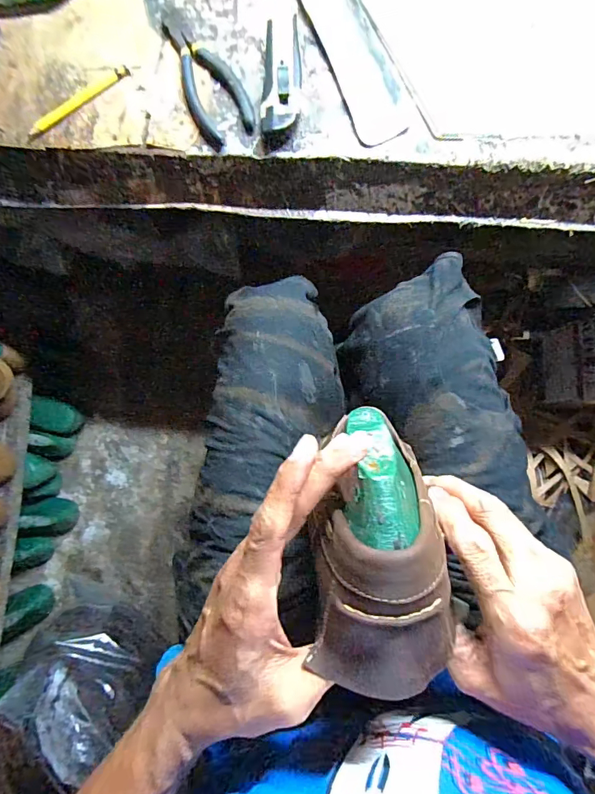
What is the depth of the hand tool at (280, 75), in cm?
41.2
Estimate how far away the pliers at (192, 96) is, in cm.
41.8
